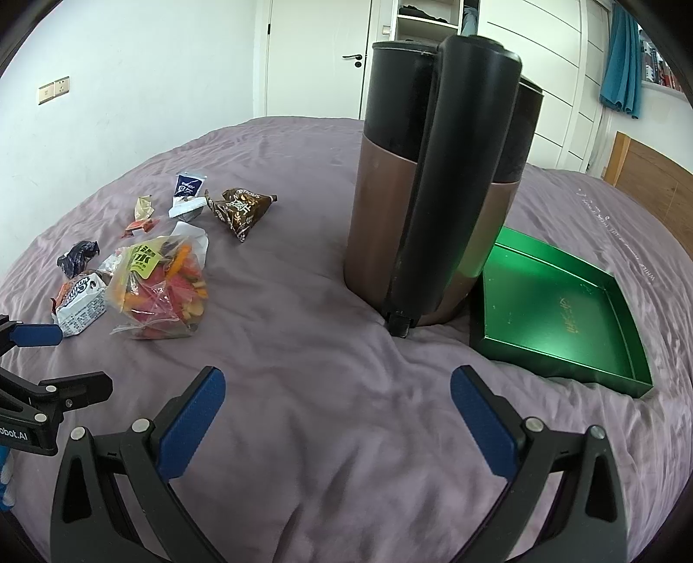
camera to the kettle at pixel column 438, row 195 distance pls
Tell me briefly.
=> Around 10.0 cm.
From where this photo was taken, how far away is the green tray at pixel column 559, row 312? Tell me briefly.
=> Depth: 25.0 cm.
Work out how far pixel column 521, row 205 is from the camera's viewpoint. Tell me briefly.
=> Estimated at 42.4 cm.
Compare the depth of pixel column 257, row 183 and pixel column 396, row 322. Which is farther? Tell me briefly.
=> Pixel column 257, row 183 sits farther back.
